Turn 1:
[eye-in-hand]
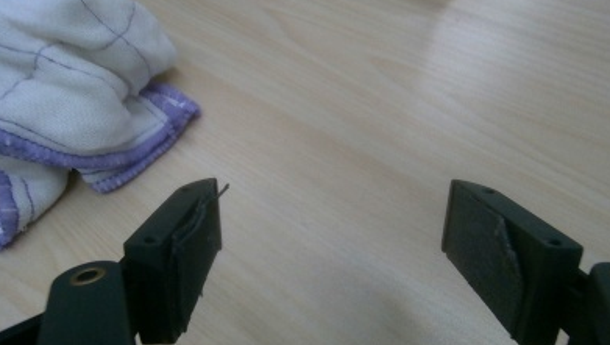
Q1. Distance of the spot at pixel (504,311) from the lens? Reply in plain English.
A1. The distance from the camera to the spot at pixel (504,311) comes out to 74 millimetres.

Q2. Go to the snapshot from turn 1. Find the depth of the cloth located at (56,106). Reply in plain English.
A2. The distance between the lens and the cloth located at (56,106) is 148 millimetres.

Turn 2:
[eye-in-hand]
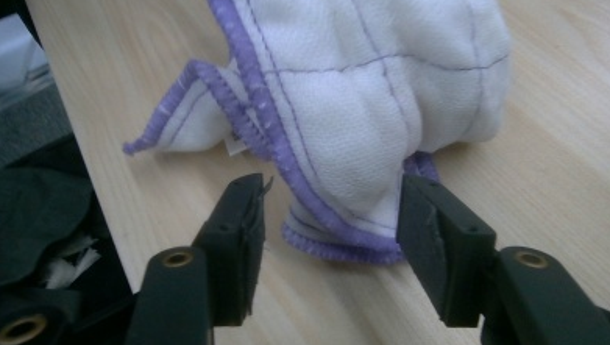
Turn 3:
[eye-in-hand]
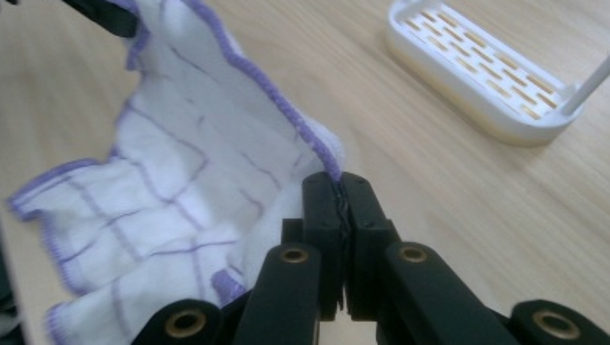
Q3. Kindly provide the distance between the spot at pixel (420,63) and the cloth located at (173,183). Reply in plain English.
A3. The estimated distance from the cloth located at (173,183) to the spot at pixel (420,63) is 213 millimetres.

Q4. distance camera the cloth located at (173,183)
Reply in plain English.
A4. The cloth located at (173,183) sits 239 millimetres from the camera.

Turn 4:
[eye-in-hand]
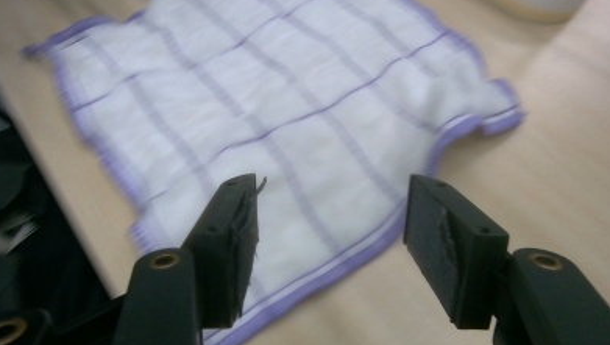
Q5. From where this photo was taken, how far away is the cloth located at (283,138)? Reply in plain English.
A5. The range from the camera to the cloth located at (283,138) is 210 millimetres.

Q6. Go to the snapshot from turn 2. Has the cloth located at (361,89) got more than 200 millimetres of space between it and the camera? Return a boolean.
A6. false

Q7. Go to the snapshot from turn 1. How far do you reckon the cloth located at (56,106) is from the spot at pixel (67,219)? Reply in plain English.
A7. The distance separating the cloth located at (56,106) and the spot at pixel (67,219) is roughly 51 millimetres.

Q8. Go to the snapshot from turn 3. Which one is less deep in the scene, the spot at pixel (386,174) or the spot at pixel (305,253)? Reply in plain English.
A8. Out of the spot at pixel (386,174) and the spot at pixel (305,253), closest to the camera is the spot at pixel (305,253).

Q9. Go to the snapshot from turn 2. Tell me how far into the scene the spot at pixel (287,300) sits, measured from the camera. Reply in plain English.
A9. By my estimate, the spot at pixel (287,300) is 131 millimetres from the camera.

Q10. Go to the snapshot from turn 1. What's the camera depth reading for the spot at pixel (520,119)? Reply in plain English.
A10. In camera coordinates, the spot at pixel (520,119) has a depth of 176 millimetres.

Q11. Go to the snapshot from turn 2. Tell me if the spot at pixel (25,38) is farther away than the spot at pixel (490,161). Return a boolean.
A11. true

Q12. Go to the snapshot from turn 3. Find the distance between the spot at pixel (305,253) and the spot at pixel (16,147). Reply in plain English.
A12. Taking depth into account, the spot at pixel (305,253) and the spot at pixel (16,147) are 321 millimetres apart.

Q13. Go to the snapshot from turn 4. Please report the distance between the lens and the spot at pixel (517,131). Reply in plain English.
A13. Along the camera's viewing axis, the spot at pixel (517,131) is 214 millimetres out.

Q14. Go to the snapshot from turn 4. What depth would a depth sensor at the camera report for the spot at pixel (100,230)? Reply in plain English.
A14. The spot at pixel (100,230) has a depth from the camera of 179 millimetres.

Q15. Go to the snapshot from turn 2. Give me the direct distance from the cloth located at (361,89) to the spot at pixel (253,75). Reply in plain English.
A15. Measured point to point, the cloth located at (361,89) and the spot at pixel (253,75) are 37 millimetres apart.

